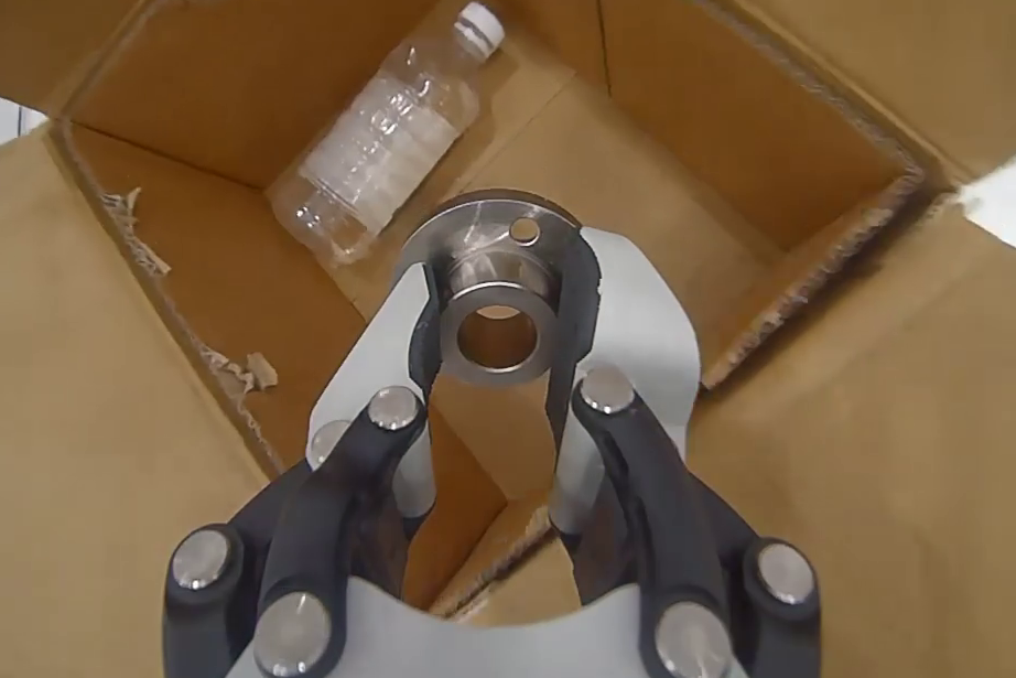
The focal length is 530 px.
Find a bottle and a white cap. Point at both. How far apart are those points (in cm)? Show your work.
Bottle: at (390, 137), depth ≈ 32.2 cm
White cap: at (478, 23), depth ≈ 31.9 cm
Difference across the image ≈ 8.8 cm
Depth difference = 32.2 − 31.9 = 0.3 cm
Straight-line distance = √(difference across the image² + depth difference²) = √(8.8² + 0.3²) = 8.8 cm
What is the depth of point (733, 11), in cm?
17.0
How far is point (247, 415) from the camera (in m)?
0.209
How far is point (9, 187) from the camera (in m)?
0.235
